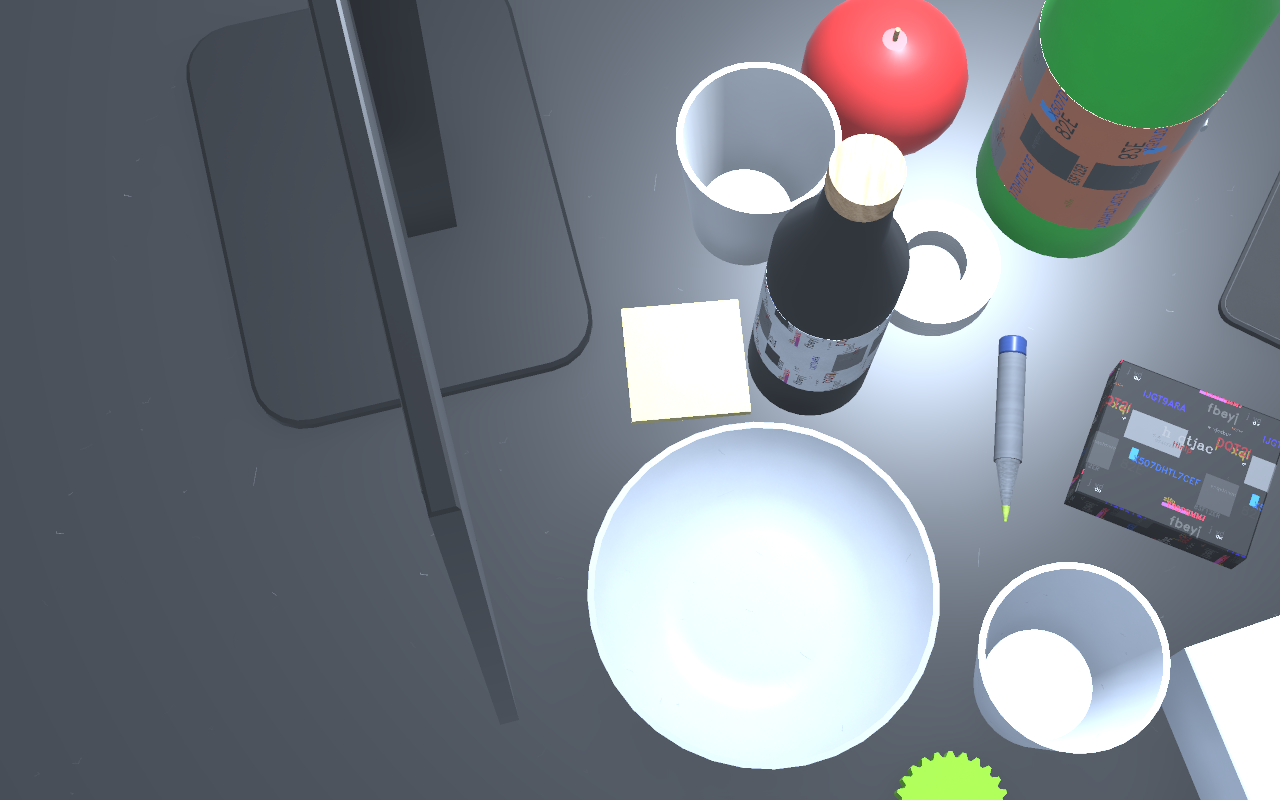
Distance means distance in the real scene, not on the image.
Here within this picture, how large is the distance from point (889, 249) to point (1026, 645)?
22.9cm

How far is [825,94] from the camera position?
36.52 inches

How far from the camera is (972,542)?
3.164ft

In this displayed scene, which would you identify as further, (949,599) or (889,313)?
(949,599)

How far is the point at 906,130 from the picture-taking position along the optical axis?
3.177ft

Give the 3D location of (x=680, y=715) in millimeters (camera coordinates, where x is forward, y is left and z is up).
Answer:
(919, -19, -145)

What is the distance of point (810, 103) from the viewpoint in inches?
36.93

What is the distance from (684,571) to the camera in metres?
0.953

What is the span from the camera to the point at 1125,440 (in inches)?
37.57

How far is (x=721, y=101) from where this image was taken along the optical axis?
0.950 meters

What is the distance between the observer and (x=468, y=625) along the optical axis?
0.609 meters

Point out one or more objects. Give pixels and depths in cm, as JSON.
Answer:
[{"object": "marker", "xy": [1009, 415], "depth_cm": 96.9}]

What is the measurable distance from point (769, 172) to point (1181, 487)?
0.255m

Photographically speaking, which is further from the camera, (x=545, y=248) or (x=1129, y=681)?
(x=545, y=248)

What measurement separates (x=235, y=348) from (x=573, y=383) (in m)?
0.168

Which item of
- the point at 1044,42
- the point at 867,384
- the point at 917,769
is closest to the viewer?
the point at 1044,42

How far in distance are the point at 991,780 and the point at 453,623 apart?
0.856 feet

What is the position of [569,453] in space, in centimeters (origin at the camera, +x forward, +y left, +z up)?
(97.4, 3.4, -2.6)
